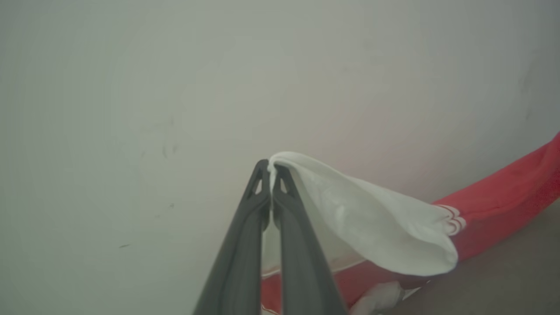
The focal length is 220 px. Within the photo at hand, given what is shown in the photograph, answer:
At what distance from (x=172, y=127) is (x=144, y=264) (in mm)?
194

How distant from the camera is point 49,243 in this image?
0.26 m

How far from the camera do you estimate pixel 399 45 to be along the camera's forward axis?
0.30 metres

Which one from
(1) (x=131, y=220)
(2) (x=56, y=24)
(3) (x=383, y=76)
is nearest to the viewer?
(2) (x=56, y=24)

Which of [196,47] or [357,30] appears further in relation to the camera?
[357,30]

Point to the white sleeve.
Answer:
(372,223)

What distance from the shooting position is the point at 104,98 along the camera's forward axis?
232 millimetres

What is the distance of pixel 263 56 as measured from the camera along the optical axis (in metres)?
0.26

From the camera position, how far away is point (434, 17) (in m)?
0.30

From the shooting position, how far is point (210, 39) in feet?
0.79

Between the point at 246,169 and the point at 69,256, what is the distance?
0.839ft

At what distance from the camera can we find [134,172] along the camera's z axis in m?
0.26

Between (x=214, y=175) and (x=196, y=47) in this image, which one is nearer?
(x=196, y=47)

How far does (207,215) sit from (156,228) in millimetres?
66

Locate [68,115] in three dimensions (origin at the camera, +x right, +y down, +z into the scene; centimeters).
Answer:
(-23.3, -3.8, 22.7)

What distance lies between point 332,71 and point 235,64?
0.12 m

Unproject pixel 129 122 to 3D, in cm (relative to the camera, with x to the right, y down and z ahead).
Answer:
(-17.2, -3.2, 24.3)

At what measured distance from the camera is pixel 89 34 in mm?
214
